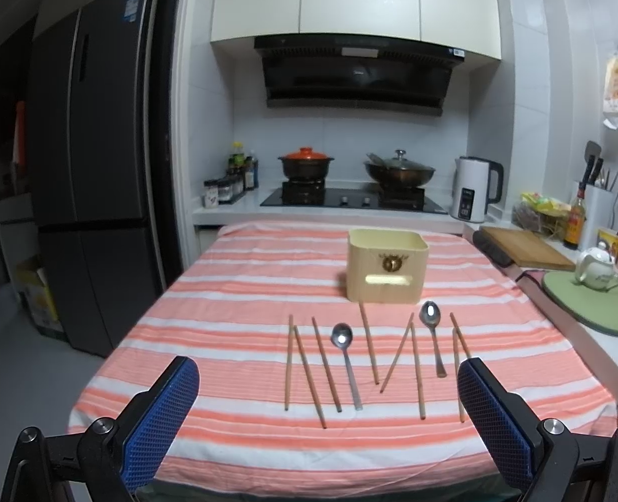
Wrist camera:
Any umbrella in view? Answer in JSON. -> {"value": false}
Locate a cream utensil box and estimate the distance from the camera (cm). Answer in JSON. -> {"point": [388, 266], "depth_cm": 59.4}
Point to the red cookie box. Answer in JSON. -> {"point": null}
